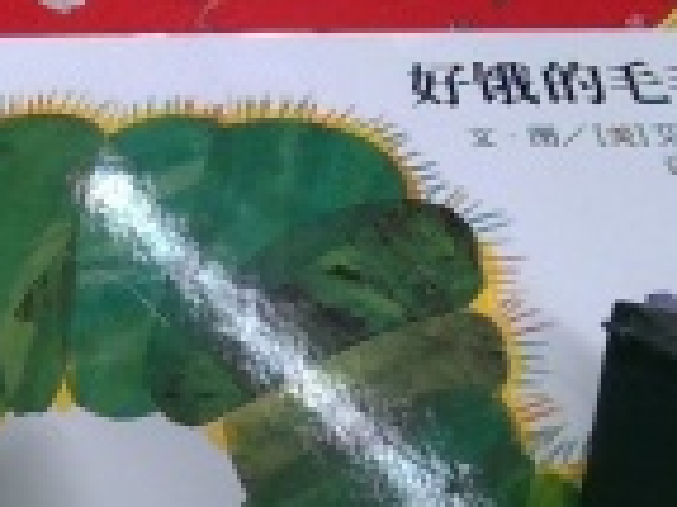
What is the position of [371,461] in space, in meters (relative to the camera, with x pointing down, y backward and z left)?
(0.022, -0.109, -0.003)

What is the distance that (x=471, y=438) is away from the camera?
112mm

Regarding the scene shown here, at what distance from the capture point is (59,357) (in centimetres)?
11.0

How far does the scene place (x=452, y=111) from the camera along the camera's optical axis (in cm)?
14.1

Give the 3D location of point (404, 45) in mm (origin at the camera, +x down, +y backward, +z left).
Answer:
(-29, -147, -8)

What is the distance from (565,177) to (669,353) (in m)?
0.055

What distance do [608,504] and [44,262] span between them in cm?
6.5

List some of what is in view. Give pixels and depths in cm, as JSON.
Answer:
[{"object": "white caterpillar book", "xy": [153, 433], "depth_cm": 10.7}]

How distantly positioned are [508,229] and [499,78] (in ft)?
0.085

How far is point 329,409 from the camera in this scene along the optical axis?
0.112m

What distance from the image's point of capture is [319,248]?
0.407 feet

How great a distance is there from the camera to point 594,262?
0.424 feet

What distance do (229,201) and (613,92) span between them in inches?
2.18

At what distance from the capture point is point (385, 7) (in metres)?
0.171

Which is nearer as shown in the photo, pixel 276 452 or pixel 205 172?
pixel 276 452

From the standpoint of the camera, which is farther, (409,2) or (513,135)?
(409,2)

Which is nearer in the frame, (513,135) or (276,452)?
(276,452)

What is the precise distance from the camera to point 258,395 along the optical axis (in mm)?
111
